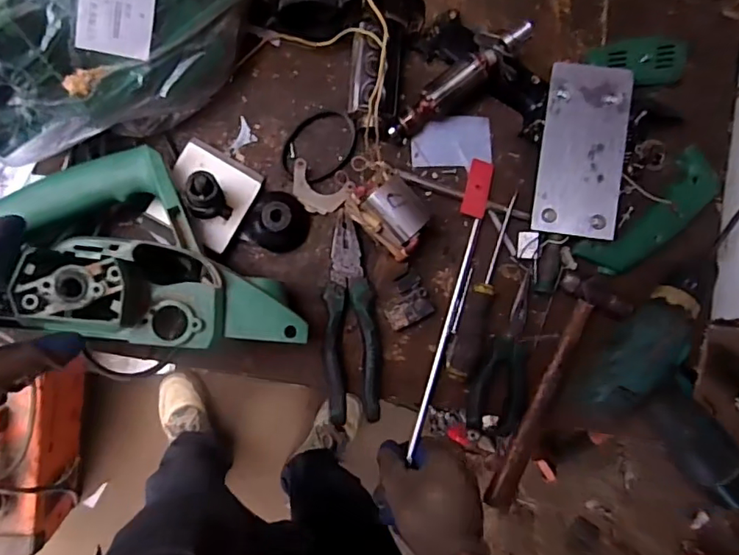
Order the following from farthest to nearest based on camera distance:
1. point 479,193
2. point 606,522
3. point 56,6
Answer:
1. point 606,522
2. point 479,193
3. point 56,6

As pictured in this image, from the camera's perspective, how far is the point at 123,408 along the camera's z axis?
124.4 centimetres

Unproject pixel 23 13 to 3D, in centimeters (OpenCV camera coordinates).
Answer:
(-23.9, -18.2, 36.4)

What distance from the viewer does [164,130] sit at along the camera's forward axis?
0.488 m

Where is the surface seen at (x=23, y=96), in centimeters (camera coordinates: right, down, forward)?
(-25.3, -13.2, 38.5)

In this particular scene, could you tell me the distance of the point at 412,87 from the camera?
21.17 inches

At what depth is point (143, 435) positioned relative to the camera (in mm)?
1257

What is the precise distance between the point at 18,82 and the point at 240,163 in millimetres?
188

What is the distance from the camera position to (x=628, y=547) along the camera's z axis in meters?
1.455

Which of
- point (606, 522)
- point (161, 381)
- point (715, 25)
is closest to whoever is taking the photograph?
point (715, 25)

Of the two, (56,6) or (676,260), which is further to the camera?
(676,260)

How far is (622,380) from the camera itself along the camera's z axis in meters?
0.516

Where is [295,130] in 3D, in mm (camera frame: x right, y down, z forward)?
(-70, -139, 515)

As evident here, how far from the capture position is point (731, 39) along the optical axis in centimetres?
62.4

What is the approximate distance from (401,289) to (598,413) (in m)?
0.217

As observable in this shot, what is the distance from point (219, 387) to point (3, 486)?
453mm

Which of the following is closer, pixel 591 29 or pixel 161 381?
pixel 591 29

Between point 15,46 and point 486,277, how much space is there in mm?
428

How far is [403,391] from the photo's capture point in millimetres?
526

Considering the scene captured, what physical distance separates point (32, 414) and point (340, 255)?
0.787 meters

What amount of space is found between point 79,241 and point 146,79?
0.140 m

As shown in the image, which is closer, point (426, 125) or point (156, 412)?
point (426, 125)

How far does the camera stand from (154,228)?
1.597ft
